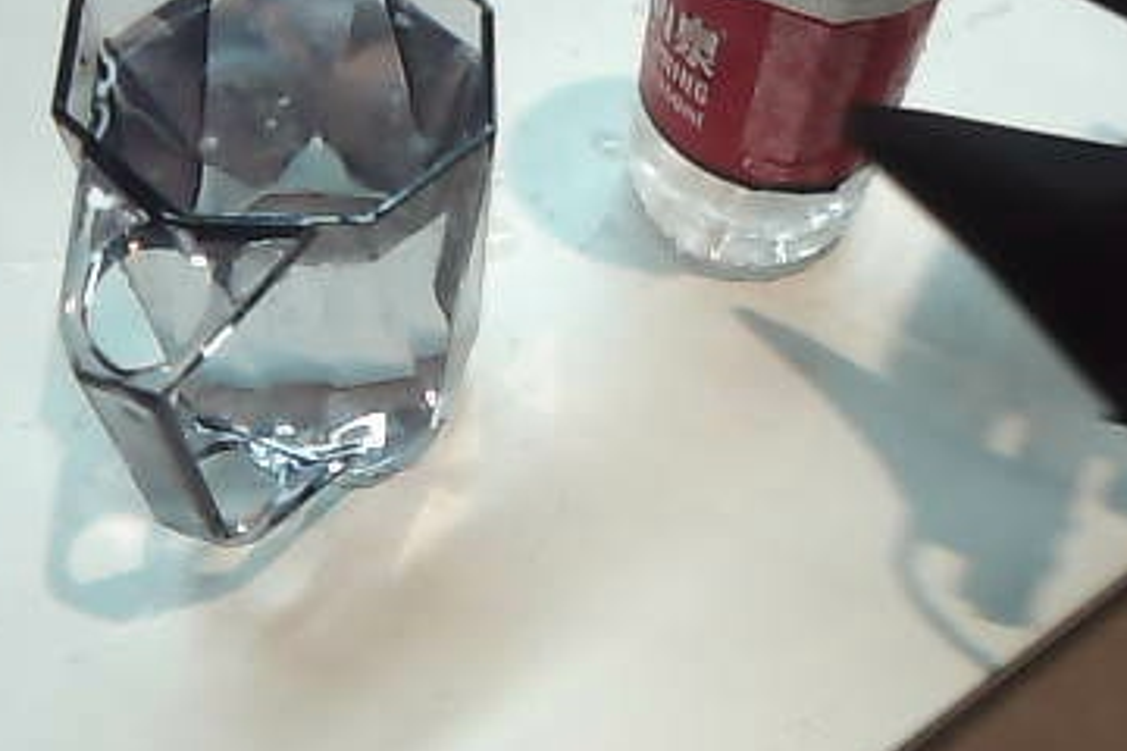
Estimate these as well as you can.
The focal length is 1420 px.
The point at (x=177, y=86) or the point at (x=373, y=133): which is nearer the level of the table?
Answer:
point at (x=373, y=133)
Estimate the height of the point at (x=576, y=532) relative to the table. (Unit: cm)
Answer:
0.0
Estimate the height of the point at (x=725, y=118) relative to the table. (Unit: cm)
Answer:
5.2
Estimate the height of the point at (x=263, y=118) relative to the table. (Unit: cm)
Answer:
5.7
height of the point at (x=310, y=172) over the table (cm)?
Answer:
4.1
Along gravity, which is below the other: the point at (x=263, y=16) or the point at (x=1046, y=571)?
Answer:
point at (x=1046, y=571)
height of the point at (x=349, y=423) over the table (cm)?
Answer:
2.6
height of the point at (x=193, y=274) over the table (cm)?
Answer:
8.8
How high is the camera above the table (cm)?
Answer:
29.7
